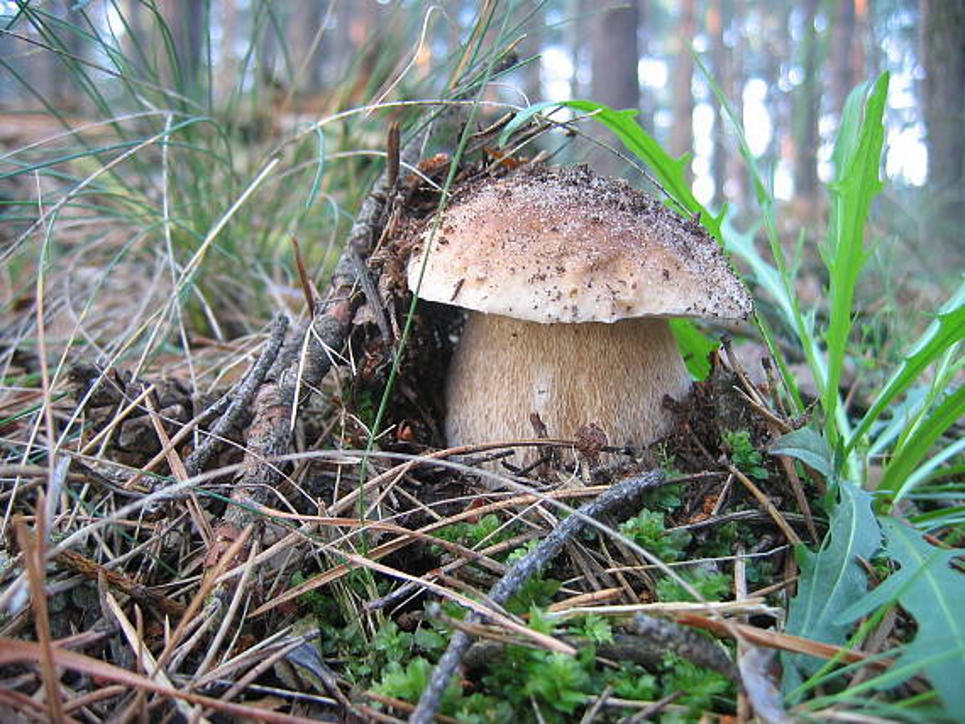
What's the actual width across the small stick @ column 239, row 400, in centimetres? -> 0.6
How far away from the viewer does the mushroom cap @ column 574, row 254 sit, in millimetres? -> 200
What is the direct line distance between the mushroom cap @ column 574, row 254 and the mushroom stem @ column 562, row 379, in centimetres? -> 4.4
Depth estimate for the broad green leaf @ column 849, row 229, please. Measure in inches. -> 8.5
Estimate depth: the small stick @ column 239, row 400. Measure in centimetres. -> 21.5
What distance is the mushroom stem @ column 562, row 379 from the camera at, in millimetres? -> 229
